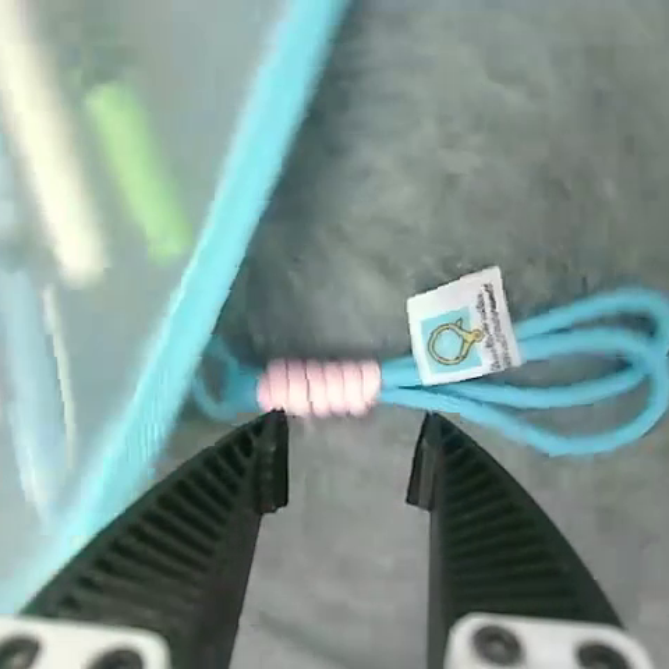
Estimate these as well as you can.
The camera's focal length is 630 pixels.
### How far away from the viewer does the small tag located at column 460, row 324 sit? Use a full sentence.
In camera coordinates, the small tag located at column 460, row 324 has a depth of 0.188 meters.

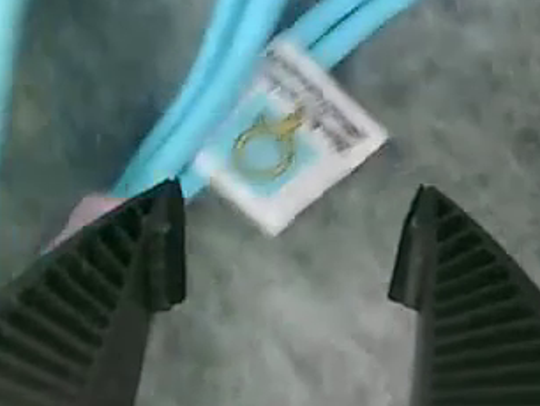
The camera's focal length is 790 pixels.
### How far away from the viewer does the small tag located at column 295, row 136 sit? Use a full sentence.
In camera coordinates, the small tag located at column 295, row 136 has a depth of 0.157 meters.

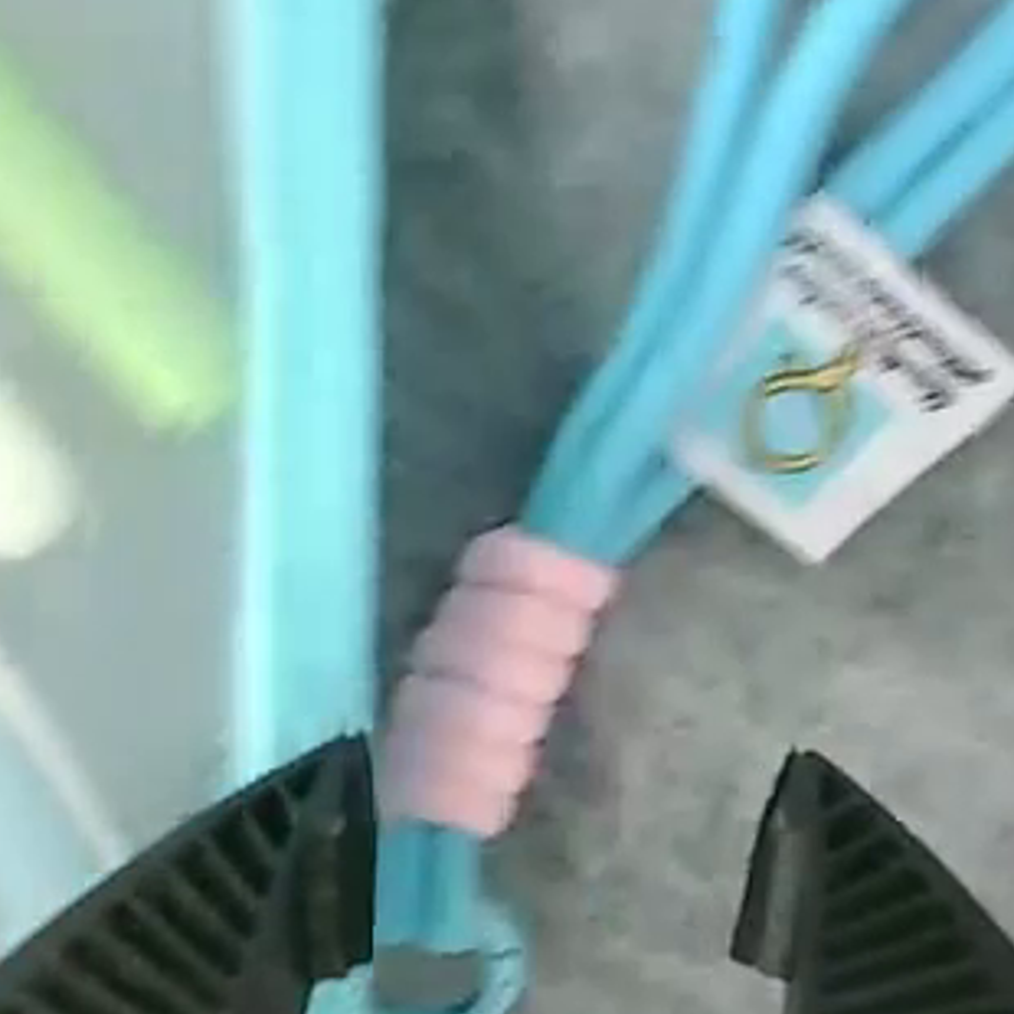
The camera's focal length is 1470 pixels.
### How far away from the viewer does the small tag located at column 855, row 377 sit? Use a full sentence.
In camera coordinates, the small tag located at column 855, row 377 has a depth of 0.155 meters.

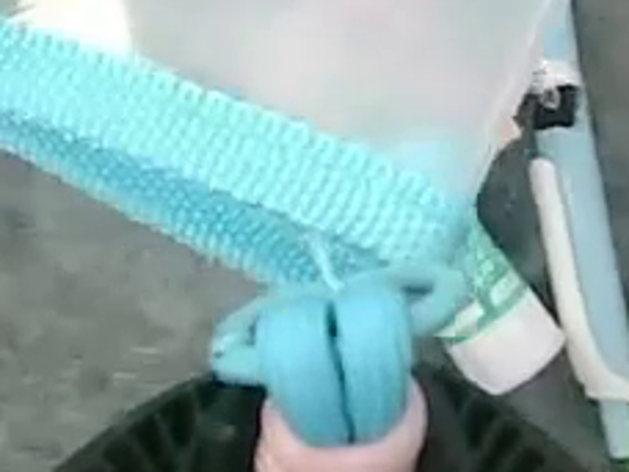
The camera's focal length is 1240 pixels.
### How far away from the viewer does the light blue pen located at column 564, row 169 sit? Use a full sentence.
In camera coordinates, the light blue pen located at column 564, row 169 has a depth of 0.241 meters.

